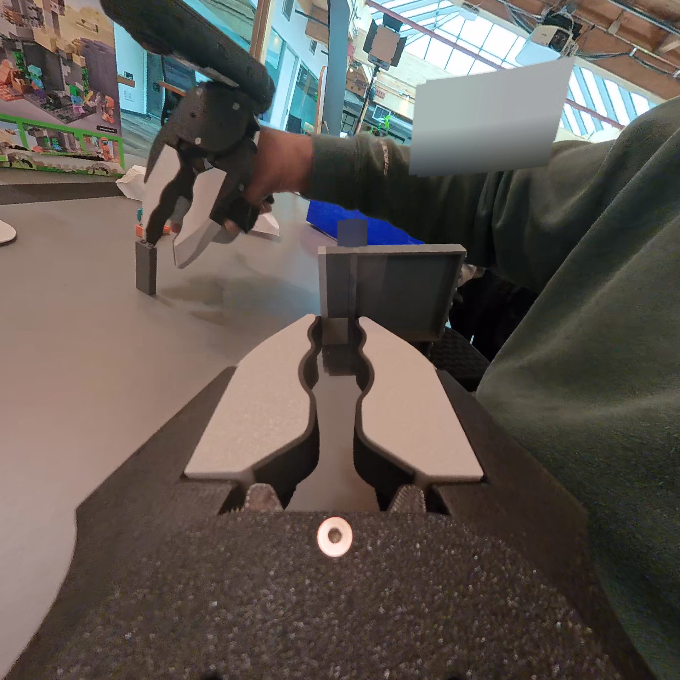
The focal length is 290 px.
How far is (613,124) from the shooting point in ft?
15.048

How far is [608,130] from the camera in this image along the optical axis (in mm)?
4665

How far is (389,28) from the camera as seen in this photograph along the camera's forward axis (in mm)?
2328

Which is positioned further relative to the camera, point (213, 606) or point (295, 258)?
point (295, 258)

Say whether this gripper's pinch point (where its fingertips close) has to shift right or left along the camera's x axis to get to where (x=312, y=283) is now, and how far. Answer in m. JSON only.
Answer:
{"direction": "left", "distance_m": 0.041}

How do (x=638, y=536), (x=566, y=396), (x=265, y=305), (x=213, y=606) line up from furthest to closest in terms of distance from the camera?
(x=265, y=305), (x=566, y=396), (x=638, y=536), (x=213, y=606)

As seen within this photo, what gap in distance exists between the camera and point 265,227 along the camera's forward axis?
0.510 meters

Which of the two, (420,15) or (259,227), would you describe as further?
(420,15)

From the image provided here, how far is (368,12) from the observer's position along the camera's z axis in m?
4.834

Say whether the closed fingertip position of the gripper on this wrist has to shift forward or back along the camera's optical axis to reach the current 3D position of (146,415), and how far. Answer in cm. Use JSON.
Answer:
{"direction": "forward", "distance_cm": 3.9}

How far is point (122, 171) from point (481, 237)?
58.4 cm

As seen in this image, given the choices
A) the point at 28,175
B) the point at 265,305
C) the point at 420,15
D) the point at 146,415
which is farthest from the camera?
the point at 420,15

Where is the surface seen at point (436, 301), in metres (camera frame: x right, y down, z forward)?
(0.046, -0.018, 0.135)

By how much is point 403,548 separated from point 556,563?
28mm

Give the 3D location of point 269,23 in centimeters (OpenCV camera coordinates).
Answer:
(-98.6, -442.3, 398.3)

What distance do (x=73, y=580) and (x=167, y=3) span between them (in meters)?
0.266

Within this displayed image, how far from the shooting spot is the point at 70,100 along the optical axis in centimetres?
39.4

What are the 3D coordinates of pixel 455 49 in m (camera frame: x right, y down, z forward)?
(1.900, -4.768, 4.687)

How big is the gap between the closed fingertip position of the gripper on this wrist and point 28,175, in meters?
0.513

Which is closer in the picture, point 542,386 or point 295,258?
point 542,386

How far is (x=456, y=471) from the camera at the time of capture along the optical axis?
6.4 cm

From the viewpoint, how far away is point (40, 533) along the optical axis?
12.4cm

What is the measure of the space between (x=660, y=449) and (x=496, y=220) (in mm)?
257

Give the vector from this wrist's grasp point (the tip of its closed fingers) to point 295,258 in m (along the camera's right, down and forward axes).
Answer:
(-0.075, -0.132, 0.352)

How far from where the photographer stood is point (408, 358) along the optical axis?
9.9 cm

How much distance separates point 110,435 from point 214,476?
0.149m

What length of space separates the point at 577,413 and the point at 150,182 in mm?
383
